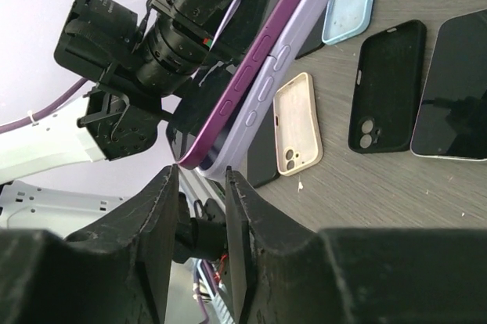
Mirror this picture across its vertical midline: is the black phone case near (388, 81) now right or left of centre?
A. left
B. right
A.
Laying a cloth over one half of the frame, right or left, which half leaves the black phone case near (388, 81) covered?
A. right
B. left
A.
